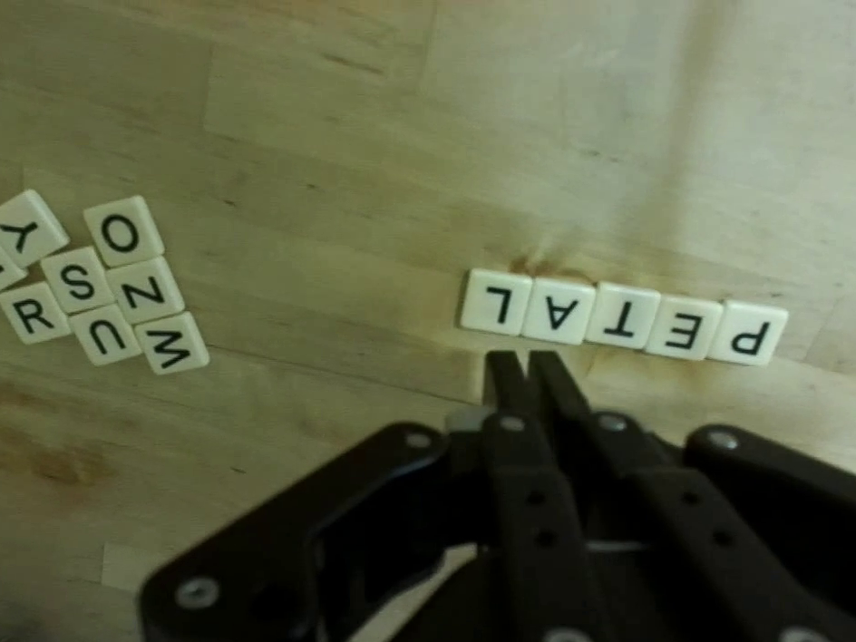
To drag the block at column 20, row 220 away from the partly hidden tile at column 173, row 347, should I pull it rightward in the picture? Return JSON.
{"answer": "no"}
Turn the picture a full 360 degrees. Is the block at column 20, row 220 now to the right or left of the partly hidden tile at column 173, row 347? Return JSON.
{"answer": "left"}
